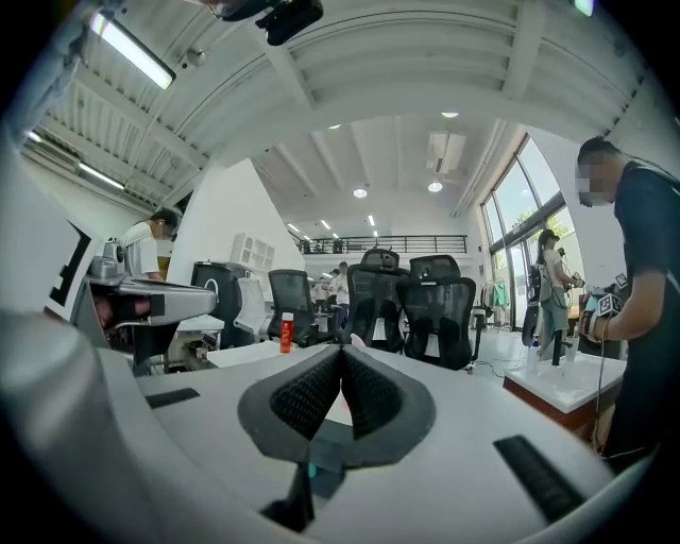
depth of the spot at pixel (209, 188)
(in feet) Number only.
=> 5.3
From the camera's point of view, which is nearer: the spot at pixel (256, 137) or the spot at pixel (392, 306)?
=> spot at pixel (392, 306)
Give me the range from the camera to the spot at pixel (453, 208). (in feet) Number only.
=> 15.6
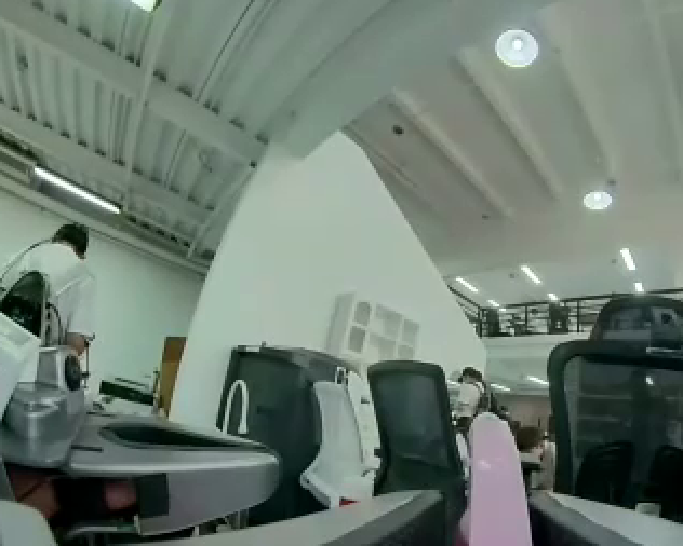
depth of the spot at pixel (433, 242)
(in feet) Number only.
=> 23.2
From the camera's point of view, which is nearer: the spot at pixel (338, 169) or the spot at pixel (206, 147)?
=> spot at pixel (206, 147)
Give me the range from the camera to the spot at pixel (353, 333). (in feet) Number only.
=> 10.5
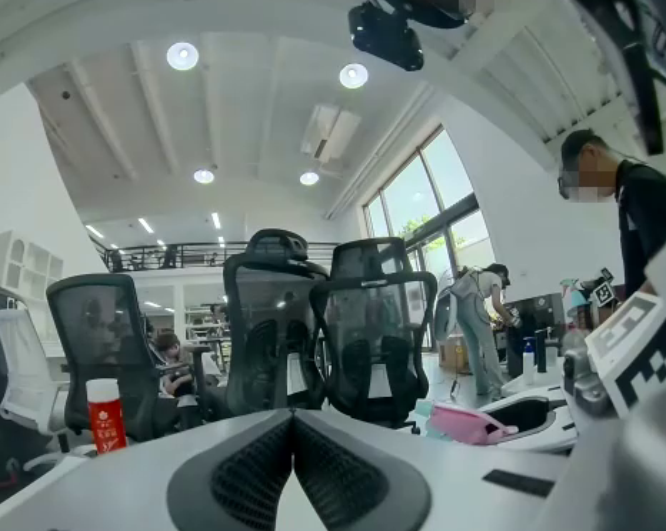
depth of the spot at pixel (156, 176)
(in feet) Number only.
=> 14.7
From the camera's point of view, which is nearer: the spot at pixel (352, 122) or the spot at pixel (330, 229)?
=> spot at pixel (352, 122)
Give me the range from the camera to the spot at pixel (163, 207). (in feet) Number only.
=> 14.7
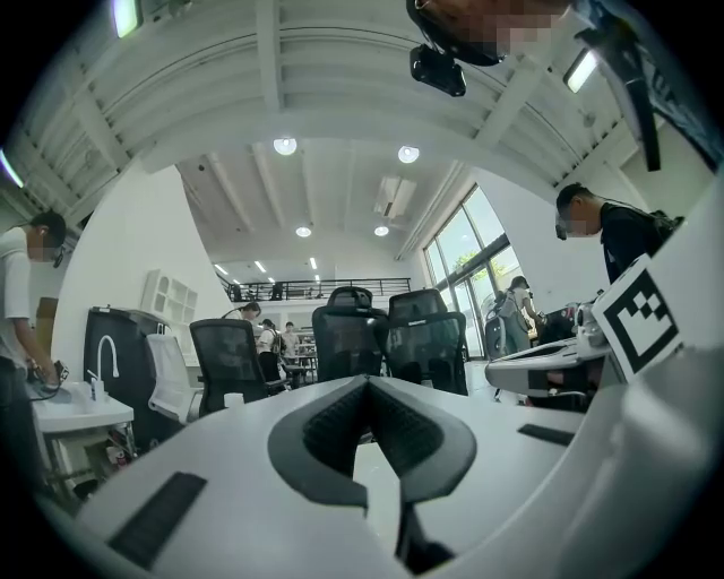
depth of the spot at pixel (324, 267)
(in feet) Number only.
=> 18.9
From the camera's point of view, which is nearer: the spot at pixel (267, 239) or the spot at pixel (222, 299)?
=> spot at pixel (222, 299)
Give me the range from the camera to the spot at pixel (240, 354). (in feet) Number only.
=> 2.4
